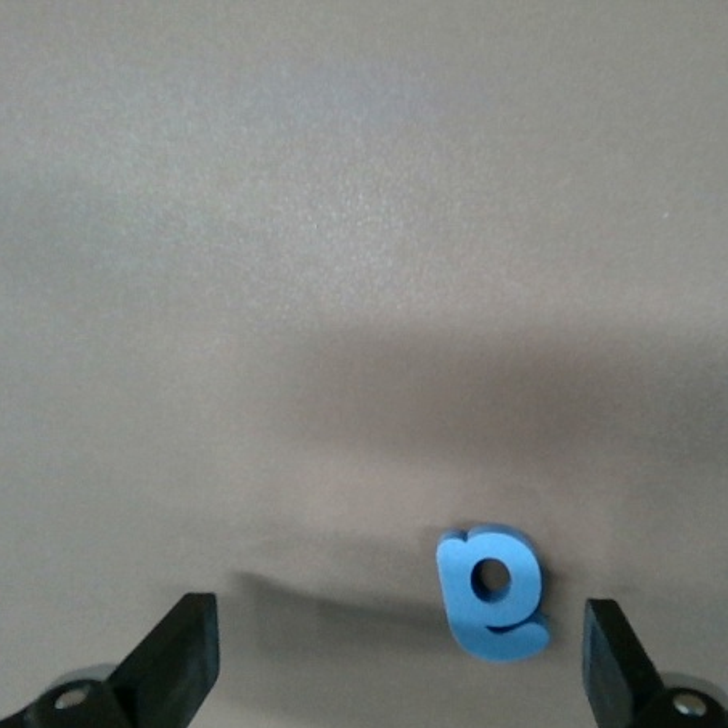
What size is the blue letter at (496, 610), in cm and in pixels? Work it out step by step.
True span ≈ 3.4 cm
Edges: (481, 527), (506, 661)
Span in the image = √((506 - 481)² + (661 - 527)²) = 136 px
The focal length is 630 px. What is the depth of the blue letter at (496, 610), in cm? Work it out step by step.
Distance = focal length × true span / span in the image = 630 × 3.4 / 136 = 15.8 cm
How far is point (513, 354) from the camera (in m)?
0.148
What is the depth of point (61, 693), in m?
0.104
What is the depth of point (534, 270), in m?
0.145
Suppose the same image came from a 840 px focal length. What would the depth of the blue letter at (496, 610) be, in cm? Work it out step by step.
Distance = focal length × true span / span in the image = 840 × 3.4 / 136 = 21.0 cm
